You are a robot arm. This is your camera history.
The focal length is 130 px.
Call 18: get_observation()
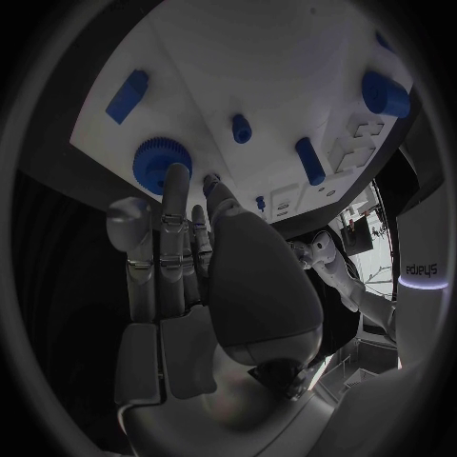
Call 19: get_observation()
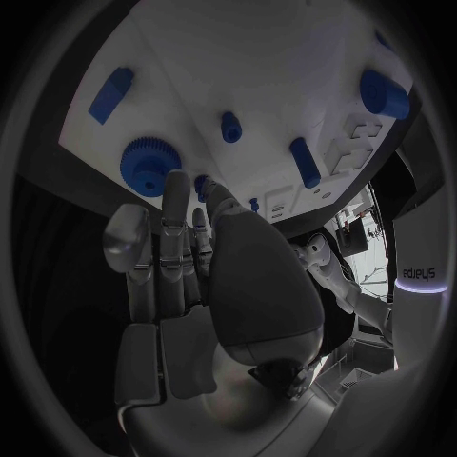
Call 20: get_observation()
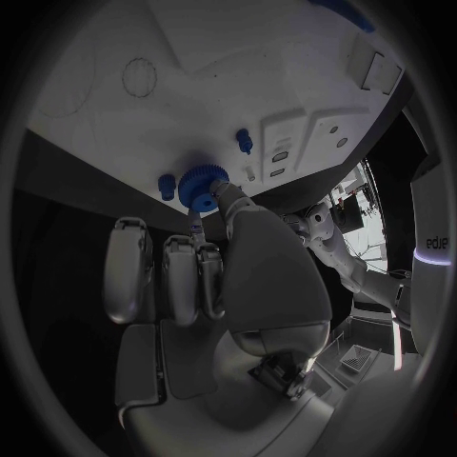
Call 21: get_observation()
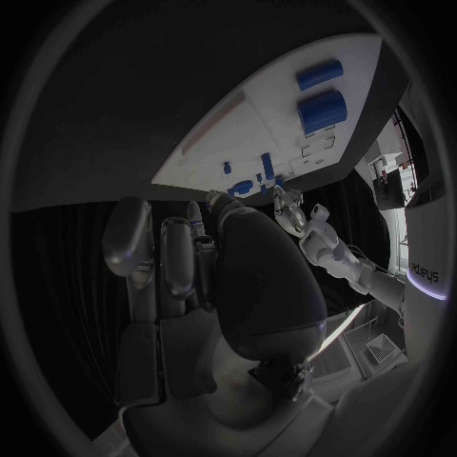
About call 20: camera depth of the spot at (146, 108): 6.7 centimetres.
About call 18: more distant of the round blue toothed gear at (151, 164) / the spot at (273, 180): The spot at (273, 180).
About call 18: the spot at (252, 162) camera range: 12.6 centimetres.
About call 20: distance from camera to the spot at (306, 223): 32.8 centimetres.
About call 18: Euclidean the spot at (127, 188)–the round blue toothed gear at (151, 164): 7.4 centimetres.
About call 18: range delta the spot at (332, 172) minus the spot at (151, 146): 8.3 centimetres.
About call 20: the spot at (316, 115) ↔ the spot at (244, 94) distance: 9.3 centimetres.
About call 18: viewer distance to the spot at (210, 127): 8.6 centimetres.
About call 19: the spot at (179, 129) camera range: 8.9 centimetres.
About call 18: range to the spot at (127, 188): 13.9 centimetres.
